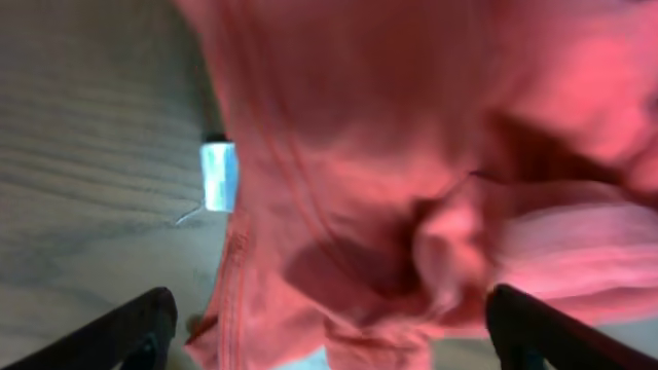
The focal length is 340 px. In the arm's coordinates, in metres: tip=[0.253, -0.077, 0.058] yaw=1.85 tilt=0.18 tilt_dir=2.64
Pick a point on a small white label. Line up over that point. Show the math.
Small white label: at (218, 178)
Where the gripper would land: (314, 225)
Offset right in the image ≈ -0.042 m
Offset up in the image ≈ 0.017 m
Image right, in the arm's axes = (cos(yaw), sin(yaw)) = (cos(1.85), sin(1.85)) = (-0.276, 0.961)
Image up, in the arm's axes = (-sin(yaw), cos(yaw)) = (-0.961, -0.276)
Move = offset right × image right + offset up × image up = -0.042 × (-0.276, 0.961) + 0.017 × (-0.961, -0.276) = (-0.005, -0.045) m
New position = tip + move = (0.253, -0.077) + (-0.005, -0.045) = (0.248, -0.122) m
Length of the move = √((-0.005)² + (-0.045)²) = 0.045 m
Lined up before the move (within 0.02 m)? 0.045 ≥ 0.02, so no
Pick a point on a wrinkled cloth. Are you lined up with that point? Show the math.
Wrinkled cloth: at (411, 185)
Where the gripper would land: (314, 225)
Offset right in the image ≈ 0.039 m
Offset up in the image ≈ 0.019 m
Image right, in the arm's axes = (cos(yaw), sin(yaw)) = (cos(1.85), sin(1.85)) = (-0.276, 0.961)
Image up, in the arm's axes = (-sin(yaw), cos(yaw)) = (-0.961, -0.276)
Move = offset right × image right + offset up × image up = 0.039 × (-0.276, 0.961) + 0.019 × (-0.961, -0.276) = (-0.029, 0.032) m
New position = tip + move = (0.253, -0.077) + (-0.029, 0.032) = (0.224, -0.045) m
Length of the move = √((-0.029)² + 0.032²) = 0.043 m
Lined up (within 0.02 m)? 0.043 ≥ 0.02, so no
